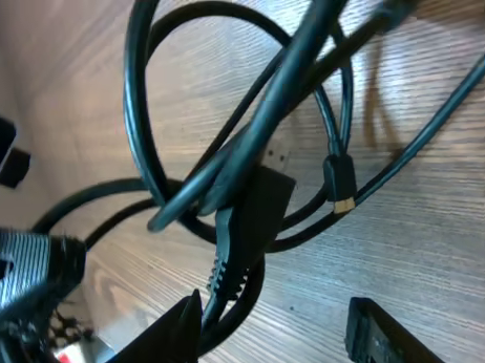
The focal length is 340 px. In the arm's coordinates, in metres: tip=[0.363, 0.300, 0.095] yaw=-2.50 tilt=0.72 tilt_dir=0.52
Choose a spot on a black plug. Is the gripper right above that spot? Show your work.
Black plug: at (249, 226)
Where the gripper would land: (418, 204)
Gap right in the image ≈ -0.014 m
Gap up in the image ≈ 0.022 m (as if seen from straight overhead; perspective puts the point's pixel below the landing spot)
Image right, in the arm's axes = (cos(yaw), sin(yaw)) = (cos(-2.50), sin(-2.50)) = (-0.801, -0.598)
Image up, in the arm's axes = (-sin(yaw), cos(yaw)) = (0.598, -0.801)
Move = gap right × image right + gap up × image up = -0.014 × (-0.801, -0.598) + 0.022 × (0.598, -0.801) = (0.024, -0.009) m
Target = tip + move = (0.363, 0.300) + (0.024, -0.009) = (0.387, 0.291) m
Distance to move = √(0.024² + (-0.009)²) = 0.026 m
Lined up (within 0.02 m)? 0.026 ≥ 0.02, so no
